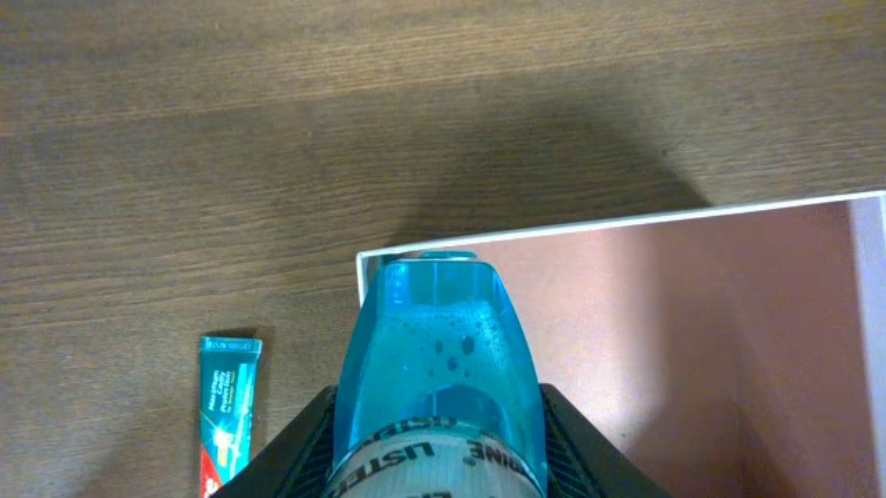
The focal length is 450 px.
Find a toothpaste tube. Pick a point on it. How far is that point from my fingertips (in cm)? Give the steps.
Where the fingertips would meet: pixel (439, 409), depth ≈ 9.5 cm
Toothpaste tube: pixel (229, 354), depth ≈ 23.7 cm
Ahead = object depth - fingertip depth = 23.7 - 9.5 = 14.2 cm
Right of the fingertips ≈ -11.3 cm
Down from the fingertips ≈ 2.2 cm
Distance = √(ahead² + right² + down²) = √(14.2² + (-11.3)² + 2.2²) = 18.3 cm
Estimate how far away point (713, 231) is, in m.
0.254
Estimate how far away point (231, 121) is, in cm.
24.4
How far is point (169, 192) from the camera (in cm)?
24.3
